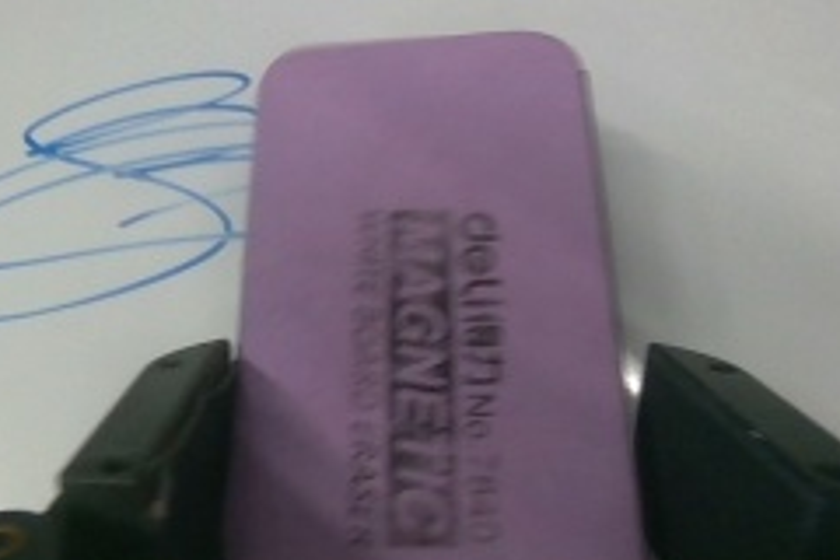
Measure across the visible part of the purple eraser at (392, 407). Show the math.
Physical size ≈ 4.5 cm
Edge pixels: (239, 407), (624, 407)
Apparent size = 624 - 239 = 385 px
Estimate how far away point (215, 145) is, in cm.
15.8
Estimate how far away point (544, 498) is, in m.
0.084
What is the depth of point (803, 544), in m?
0.065
